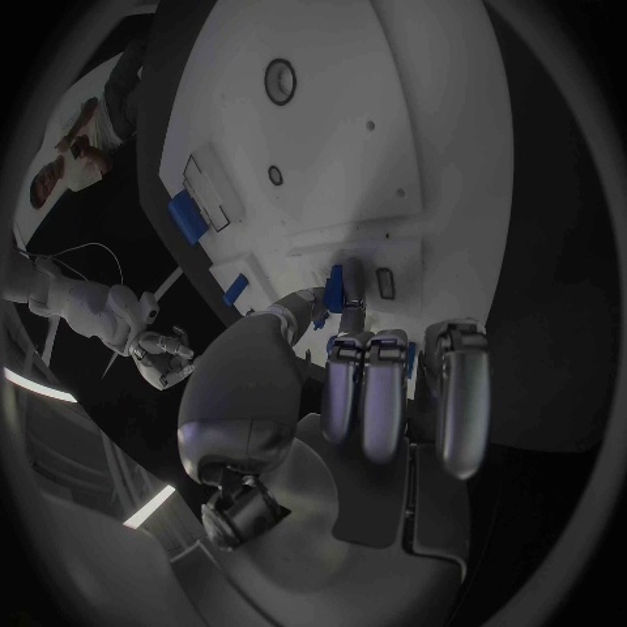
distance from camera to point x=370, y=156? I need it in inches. 2.9 in
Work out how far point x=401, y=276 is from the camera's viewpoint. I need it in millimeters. 110 mm
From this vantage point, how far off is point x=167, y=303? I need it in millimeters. 990 mm
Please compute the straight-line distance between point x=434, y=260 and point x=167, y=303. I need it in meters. 1.424 m
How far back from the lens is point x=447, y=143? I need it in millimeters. 55 mm
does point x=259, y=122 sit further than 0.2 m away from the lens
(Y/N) N
